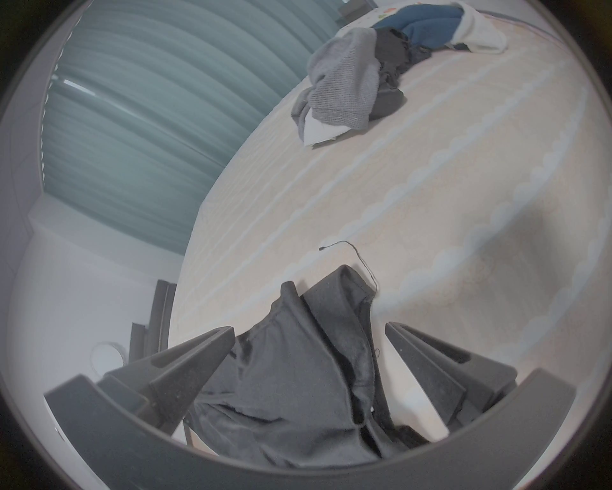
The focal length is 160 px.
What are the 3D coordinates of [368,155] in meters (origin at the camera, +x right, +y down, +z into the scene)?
(0.079, -0.112, 0.183)

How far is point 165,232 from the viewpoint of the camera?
1.85 meters

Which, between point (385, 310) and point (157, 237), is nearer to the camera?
point (385, 310)

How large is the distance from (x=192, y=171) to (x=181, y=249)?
1.42 m

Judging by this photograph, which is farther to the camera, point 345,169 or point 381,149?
point 345,169

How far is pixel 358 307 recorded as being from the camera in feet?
0.41

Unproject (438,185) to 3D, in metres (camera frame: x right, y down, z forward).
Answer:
(0.117, -0.053, 0.116)

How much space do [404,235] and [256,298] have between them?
0.21m

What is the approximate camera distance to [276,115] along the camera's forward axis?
2.232 feet

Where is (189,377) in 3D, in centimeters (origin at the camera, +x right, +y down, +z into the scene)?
(-4.8, 5.4, 4.8)

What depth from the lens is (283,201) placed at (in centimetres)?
27.6

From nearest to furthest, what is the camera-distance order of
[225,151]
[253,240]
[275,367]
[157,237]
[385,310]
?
[385,310] < [275,367] < [253,240] < [225,151] < [157,237]

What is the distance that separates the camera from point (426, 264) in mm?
107

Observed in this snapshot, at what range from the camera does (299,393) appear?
129 millimetres

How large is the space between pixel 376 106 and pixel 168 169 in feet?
6.22

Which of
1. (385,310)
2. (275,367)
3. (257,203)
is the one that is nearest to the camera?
(385,310)

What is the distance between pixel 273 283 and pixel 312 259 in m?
0.07

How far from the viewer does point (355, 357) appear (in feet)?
0.36

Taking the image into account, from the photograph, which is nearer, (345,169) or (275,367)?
(275,367)

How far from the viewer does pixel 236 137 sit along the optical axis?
119.7 centimetres

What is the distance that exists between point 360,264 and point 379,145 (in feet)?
0.49

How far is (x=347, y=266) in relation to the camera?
0.461ft

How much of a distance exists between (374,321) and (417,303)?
37 millimetres
